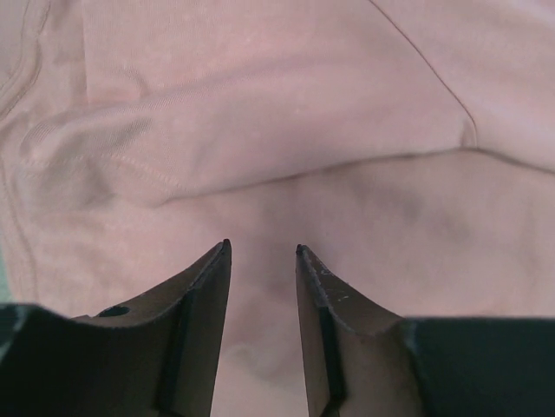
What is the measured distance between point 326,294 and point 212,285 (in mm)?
38

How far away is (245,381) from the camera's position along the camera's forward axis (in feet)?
0.69

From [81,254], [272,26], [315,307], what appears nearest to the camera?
[315,307]

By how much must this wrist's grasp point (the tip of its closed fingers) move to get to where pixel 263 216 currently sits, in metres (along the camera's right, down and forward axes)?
(-0.001, -0.014, 0.039)

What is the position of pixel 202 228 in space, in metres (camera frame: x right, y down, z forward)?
(-0.040, 0.009, 0.187)

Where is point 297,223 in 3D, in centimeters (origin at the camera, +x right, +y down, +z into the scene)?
(1.2, 0.7, 19.1)

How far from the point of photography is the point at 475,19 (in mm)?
172

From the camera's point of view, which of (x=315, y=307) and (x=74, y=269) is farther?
(x=74, y=269)

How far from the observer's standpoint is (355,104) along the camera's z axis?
0.17 metres

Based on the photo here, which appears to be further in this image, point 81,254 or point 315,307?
point 81,254

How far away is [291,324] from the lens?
8.08 inches

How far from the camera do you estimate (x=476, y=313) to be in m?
0.21

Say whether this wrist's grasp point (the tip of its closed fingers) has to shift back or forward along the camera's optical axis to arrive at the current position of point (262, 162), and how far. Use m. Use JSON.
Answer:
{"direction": "forward", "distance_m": 0.030}

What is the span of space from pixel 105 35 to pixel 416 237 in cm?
19.3

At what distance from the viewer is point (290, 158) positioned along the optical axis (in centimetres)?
18.0

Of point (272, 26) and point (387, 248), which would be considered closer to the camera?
point (272, 26)

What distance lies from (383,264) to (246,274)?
0.08 m

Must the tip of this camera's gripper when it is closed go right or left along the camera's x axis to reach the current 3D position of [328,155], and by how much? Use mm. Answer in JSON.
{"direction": "right", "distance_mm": 34}

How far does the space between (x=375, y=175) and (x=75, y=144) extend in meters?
0.16

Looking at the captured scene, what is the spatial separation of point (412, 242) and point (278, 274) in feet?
0.26

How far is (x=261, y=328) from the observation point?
20.4cm

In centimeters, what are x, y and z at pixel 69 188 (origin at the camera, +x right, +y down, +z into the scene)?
(-10.7, -1.1, 17.5)

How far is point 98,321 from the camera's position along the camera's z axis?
0.06 m

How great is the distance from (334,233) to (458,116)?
0.09 m

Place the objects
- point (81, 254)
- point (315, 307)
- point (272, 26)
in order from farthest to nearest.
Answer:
1. point (81, 254)
2. point (272, 26)
3. point (315, 307)

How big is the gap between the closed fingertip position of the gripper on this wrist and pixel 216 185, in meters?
0.05

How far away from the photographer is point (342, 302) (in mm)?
84
